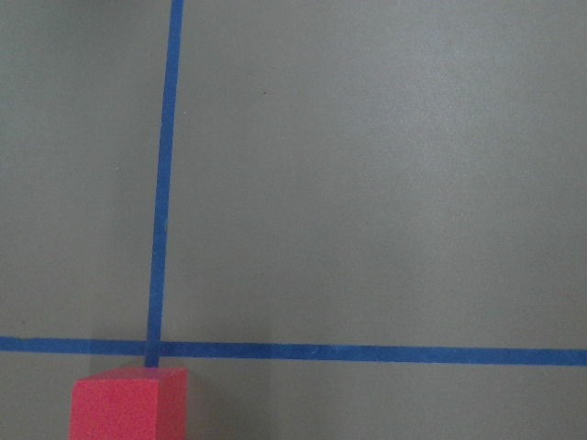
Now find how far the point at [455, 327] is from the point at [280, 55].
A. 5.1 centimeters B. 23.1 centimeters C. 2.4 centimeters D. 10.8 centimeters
B. 23.1 centimeters
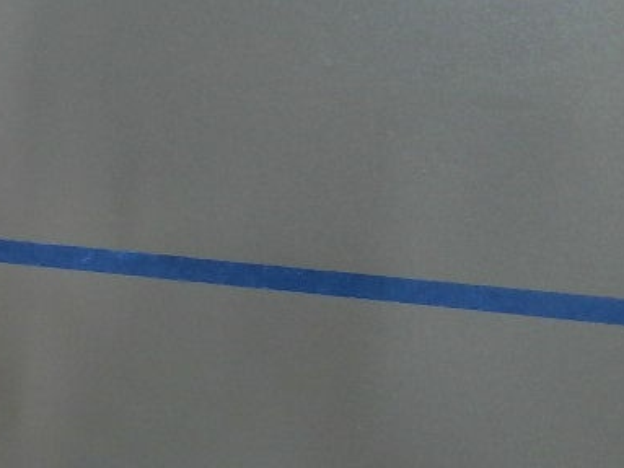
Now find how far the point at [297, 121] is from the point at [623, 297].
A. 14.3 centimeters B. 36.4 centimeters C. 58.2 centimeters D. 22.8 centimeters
A. 14.3 centimeters
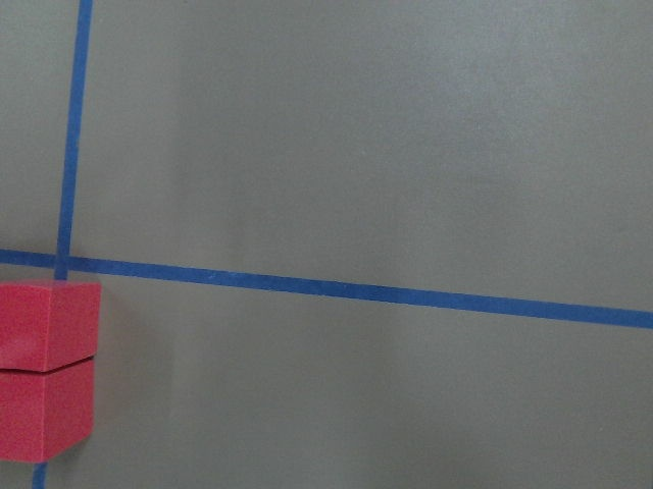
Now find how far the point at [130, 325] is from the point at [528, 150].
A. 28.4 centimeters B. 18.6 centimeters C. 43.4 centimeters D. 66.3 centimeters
A. 28.4 centimeters
